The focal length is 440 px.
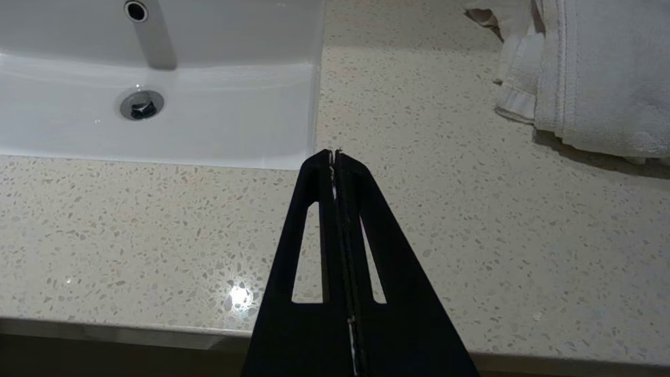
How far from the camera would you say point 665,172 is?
301 millimetres

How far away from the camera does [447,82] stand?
1.164 ft

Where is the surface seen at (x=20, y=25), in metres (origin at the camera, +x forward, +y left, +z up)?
(0.536, 0.412, 0.214)

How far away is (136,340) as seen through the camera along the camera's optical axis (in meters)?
0.24

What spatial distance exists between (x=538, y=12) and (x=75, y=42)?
0.55m

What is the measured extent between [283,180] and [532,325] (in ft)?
0.55

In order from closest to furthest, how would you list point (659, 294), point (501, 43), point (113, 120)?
point (659, 294) → point (501, 43) → point (113, 120)

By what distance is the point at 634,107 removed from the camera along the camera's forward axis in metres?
0.28

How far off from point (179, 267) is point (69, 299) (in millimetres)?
65

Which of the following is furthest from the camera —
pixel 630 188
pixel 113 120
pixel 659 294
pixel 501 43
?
pixel 113 120

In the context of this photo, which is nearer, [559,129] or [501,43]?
[559,129]

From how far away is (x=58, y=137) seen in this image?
19.41 inches

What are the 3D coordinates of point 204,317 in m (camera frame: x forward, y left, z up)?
(0.237, 0.073, -0.071)

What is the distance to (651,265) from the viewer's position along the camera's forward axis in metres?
0.26

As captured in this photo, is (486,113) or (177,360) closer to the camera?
(177,360)

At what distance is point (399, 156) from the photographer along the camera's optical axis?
30.7 centimetres

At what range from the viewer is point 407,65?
369mm

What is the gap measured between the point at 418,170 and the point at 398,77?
0.322 feet

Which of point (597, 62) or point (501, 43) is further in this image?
point (501, 43)

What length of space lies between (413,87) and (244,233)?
18.1 cm

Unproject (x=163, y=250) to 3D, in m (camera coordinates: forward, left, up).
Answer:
(0.260, 0.105, -0.038)

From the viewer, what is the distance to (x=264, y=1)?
1.662 feet

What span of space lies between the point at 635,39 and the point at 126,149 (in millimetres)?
477
